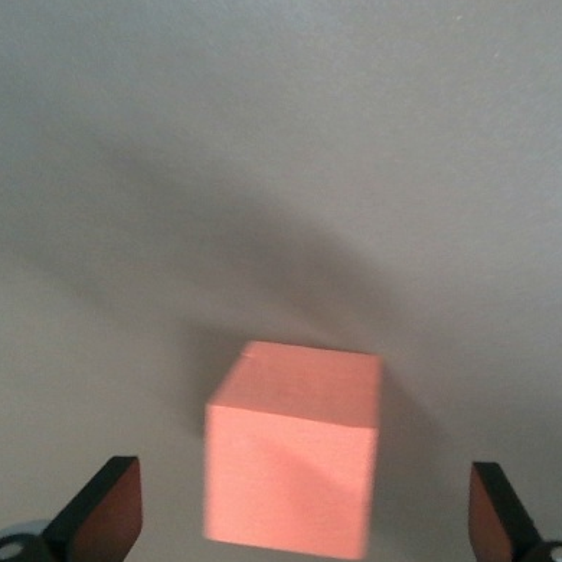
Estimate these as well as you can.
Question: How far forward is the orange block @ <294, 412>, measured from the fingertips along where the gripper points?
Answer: The remaining forward travel before the fingers are even with the orange block @ <294, 412> is 24 mm.

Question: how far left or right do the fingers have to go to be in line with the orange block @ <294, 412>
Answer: The off-center distance of the orange block @ <294, 412> from the gripper centerline is 5 mm to the left.

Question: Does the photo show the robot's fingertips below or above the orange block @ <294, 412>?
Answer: In the photo, the robot's fingertips are below the orange block @ <294, 412>.

